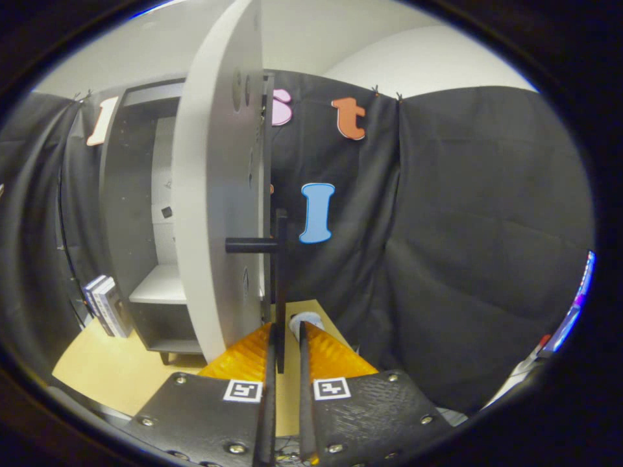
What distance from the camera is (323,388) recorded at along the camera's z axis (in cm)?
5.6

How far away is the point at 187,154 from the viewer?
0.065 metres

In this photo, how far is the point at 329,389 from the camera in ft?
0.182

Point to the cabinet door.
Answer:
(217, 194)

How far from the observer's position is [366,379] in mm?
61

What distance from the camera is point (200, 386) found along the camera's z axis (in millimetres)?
49

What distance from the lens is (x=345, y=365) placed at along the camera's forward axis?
0.256 ft

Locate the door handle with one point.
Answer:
(280, 285)

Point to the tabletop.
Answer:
(116, 372)
